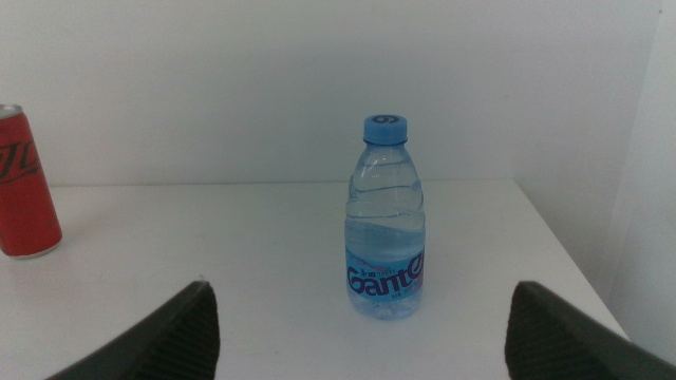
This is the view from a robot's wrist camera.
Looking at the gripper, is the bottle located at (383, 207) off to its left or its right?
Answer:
I'd say right.
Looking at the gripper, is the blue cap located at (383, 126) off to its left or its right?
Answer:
I'd say right.
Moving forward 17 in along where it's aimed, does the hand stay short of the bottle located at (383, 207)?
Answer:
no
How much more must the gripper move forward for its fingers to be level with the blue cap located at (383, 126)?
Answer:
It's 23.2 cm.
